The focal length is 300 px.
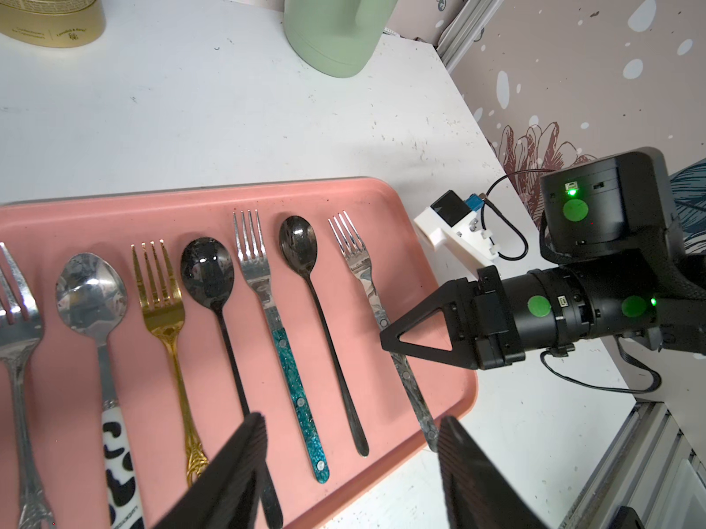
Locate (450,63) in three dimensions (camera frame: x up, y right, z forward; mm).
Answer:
(420, 217, 650)

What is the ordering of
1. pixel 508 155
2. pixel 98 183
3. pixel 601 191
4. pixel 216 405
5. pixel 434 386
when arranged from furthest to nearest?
pixel 508 155, pixel 434 386, pixel 98 183, pixel 216 405, pixel 601 191

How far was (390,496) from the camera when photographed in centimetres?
25.9

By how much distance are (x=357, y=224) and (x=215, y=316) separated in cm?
17.7

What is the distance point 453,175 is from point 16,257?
493 mm

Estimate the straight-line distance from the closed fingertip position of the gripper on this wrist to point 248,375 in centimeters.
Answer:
17.2

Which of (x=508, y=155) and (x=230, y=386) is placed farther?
(x=508, y=155)

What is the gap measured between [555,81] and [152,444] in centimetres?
70.9

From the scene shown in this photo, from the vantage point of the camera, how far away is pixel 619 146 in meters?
0.46

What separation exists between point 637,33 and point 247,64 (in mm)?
551

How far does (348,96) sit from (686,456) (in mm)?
736

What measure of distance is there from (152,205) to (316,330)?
0.17 meters

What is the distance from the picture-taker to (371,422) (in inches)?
10.69

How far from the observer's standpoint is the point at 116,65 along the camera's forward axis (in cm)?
29.5

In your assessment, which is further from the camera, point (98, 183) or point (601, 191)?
point (98, 183)

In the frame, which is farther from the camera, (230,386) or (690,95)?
(690,95)

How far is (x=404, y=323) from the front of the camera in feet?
0.85

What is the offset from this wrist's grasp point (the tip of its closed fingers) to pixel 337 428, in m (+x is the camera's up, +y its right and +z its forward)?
(-0.083, -0.014, 0.161)

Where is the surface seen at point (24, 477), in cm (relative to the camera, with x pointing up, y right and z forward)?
(-11.3, -18.6, 17.2)

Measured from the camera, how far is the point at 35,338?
0.639 feet

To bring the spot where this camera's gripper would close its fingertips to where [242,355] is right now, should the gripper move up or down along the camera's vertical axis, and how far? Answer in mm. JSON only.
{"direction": "down", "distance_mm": 21}

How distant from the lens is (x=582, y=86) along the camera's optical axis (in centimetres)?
48.1

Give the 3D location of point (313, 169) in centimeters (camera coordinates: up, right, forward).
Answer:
(10.7, -4.8, 35.4)

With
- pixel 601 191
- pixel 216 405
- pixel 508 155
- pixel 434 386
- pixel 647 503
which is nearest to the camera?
pixel 601 191

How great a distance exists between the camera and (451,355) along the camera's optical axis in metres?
0.24

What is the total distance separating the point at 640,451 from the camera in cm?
42.1

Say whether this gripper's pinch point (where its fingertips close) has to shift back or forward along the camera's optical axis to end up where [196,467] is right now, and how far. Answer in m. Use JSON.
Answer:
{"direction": "forward", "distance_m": 0.109}
